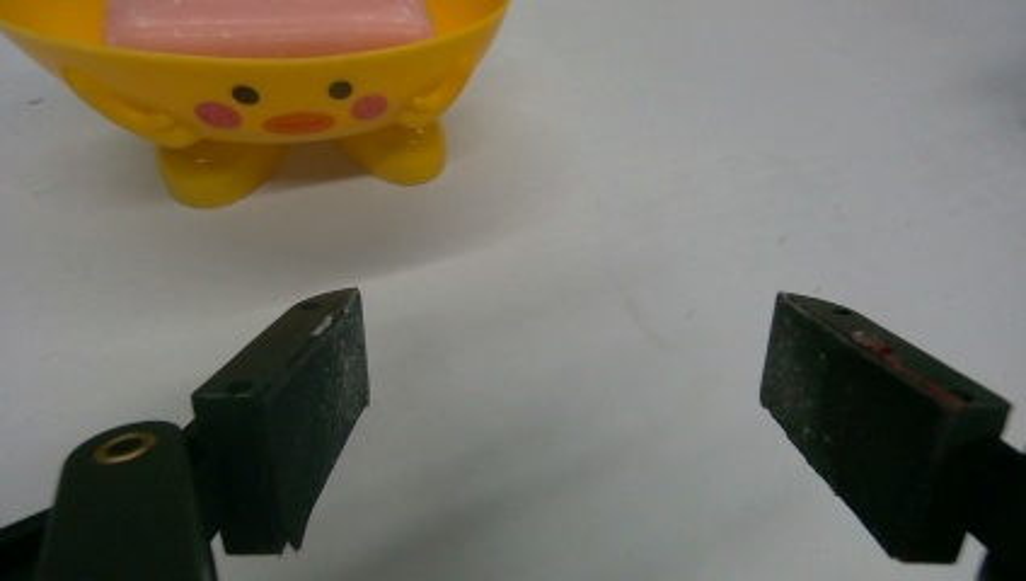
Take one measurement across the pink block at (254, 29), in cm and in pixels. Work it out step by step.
Real span ≈ 7.4 cm
Endpoints: (105, 29), (431, 29)
Span in pixels = 431 - 105 = 326 px
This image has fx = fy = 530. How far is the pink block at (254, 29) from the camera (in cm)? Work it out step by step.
Distance from the camera = focal length * real span / span in pixels = 530 * 7.4 / 326 = 12.0 cm
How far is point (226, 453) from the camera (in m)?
0.063
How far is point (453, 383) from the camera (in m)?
0.143
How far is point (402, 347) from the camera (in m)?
0.146
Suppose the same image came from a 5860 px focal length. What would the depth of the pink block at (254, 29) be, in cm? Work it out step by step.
Distance from the camera = focal length * real span / span in pixels = 5860 * 7.4 / 326 = 133.0 cm
